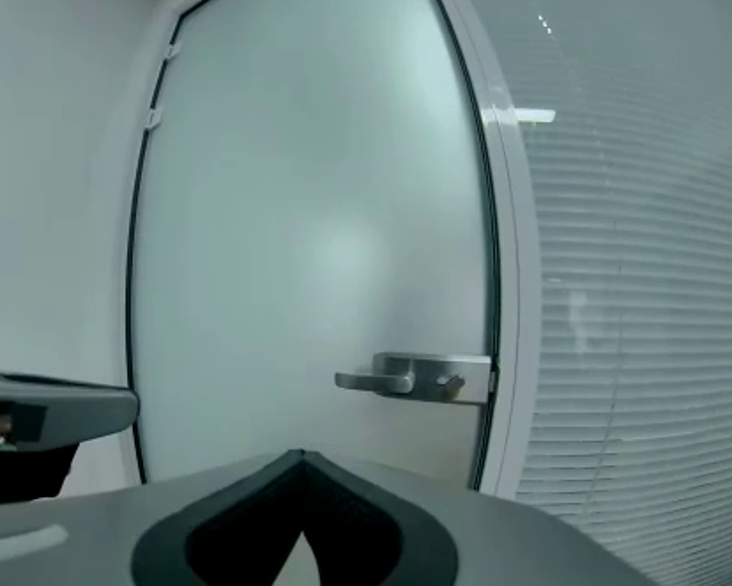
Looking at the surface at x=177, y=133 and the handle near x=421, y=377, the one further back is the surface at x=177, y=133.
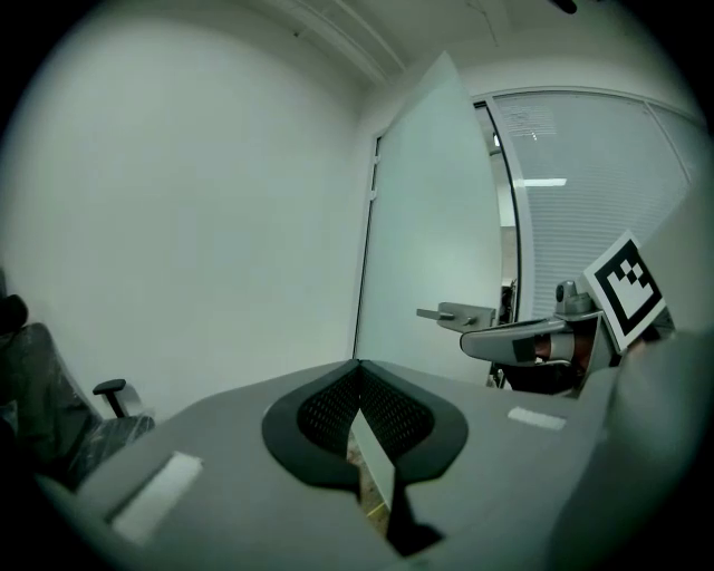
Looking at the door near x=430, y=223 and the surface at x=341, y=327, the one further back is the surface at x=341, y=327.
